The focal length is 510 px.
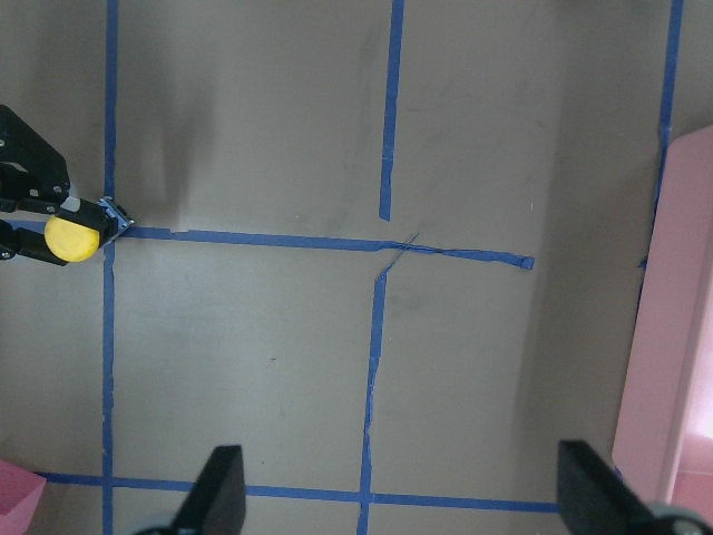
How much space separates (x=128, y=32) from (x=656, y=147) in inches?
18.42

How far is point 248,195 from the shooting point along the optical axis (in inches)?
18.02

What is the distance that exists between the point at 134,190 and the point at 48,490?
12.01 inches

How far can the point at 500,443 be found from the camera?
0.484 meters

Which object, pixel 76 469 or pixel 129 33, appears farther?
pixel 76 469

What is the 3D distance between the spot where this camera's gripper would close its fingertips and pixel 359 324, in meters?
0.312

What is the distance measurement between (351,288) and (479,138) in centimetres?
17.4

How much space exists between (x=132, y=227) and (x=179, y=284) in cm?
6.5

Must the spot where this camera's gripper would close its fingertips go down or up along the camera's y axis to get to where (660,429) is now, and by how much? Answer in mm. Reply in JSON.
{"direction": "down", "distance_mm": 71}

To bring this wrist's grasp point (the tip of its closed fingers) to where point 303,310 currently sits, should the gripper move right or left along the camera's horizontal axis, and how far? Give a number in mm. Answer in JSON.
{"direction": "left", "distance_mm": 65}

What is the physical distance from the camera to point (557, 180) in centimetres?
45.4

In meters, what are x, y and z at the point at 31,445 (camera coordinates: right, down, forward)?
(-0.317, 0.173, 0.489)

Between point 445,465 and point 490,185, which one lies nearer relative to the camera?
point 490,185

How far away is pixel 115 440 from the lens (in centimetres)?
48.8

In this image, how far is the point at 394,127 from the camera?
0.450 m

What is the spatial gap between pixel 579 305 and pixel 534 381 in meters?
0.081

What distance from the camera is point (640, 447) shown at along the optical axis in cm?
43.0

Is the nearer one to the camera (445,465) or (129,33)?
(129,33)

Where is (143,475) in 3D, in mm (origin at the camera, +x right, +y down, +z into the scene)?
(-211, 202, 492)

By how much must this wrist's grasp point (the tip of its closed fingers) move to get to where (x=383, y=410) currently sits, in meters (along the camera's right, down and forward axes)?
(0.008, 0.077, 0.322)

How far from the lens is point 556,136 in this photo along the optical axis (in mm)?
450

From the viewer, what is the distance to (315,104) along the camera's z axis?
447 millimetres

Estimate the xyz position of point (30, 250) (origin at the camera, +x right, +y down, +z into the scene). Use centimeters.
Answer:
(-24.0, -1.0, 37.0)

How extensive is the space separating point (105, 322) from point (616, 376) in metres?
0.474

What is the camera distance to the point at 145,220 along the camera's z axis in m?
0.460
